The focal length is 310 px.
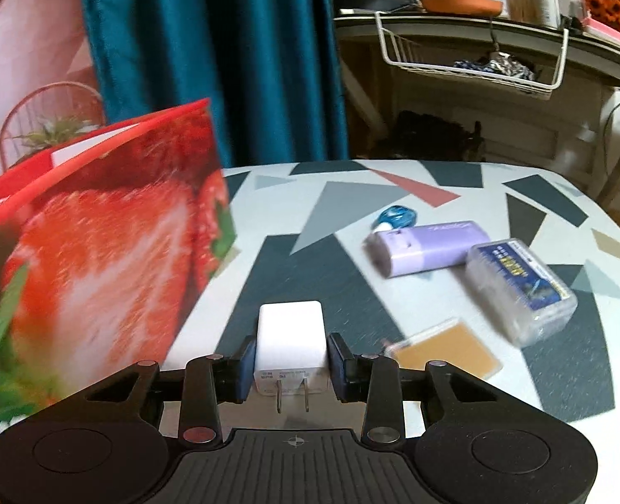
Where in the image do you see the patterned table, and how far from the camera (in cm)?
(433, 178), 38.7 cm

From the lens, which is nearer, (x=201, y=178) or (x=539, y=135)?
(x=201, y=178)

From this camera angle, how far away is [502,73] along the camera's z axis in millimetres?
439

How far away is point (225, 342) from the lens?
19.0 cm

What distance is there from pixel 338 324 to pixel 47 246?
0.549 feet

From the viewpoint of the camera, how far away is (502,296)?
0.563 feet

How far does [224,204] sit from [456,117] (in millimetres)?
1006

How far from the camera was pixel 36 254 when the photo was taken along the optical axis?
0.086m

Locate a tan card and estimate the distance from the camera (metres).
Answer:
(447, 350), 0.164 metres

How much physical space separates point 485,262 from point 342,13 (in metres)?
0.583

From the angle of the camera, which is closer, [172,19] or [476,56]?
[172,19]

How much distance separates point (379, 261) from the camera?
243mm

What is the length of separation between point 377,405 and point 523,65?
65.6cm

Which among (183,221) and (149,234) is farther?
(183,221)

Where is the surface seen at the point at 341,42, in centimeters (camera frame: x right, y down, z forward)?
(9.2, -56.5, 70.9)

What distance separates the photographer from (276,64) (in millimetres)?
449

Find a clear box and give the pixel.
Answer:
[520,285]

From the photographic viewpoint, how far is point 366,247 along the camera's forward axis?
0.867 feet

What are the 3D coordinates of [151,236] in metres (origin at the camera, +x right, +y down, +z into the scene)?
(-0.090, -0.010, 0.164)

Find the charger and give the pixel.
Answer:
(290, 337)

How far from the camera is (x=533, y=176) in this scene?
39.4 centimetres

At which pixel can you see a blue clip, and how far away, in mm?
(399, 218), 267 mm

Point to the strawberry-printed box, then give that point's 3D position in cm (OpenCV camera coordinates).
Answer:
(97, 245), at (-9.8, -0.4, 12.1)
